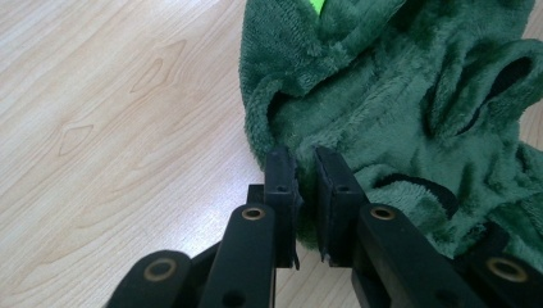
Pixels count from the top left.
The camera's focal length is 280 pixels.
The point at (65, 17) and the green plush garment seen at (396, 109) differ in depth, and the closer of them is the green plush garment seen at (396, 109).
